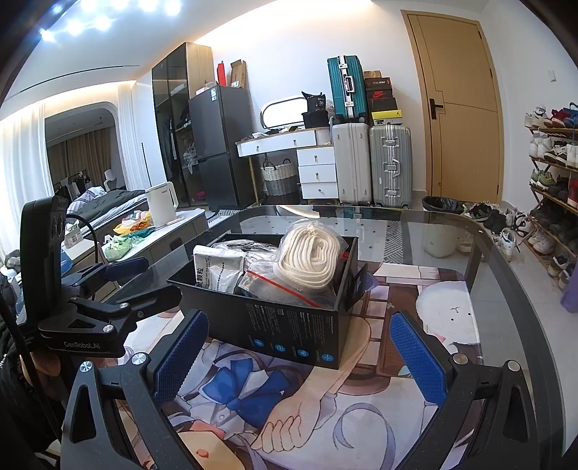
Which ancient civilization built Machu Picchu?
The Inca
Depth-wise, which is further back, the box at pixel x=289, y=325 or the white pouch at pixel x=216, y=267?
white pouch
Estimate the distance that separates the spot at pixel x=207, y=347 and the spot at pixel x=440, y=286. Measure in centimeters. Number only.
29.4
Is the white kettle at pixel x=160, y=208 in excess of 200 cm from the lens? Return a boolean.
false
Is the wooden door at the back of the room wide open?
No, it is closed.
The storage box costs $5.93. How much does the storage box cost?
The storage box costs $5.93.
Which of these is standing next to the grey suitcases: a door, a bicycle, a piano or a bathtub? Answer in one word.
Door
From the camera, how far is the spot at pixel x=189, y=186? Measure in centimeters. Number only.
263.4
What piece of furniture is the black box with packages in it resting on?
A glass-topped table
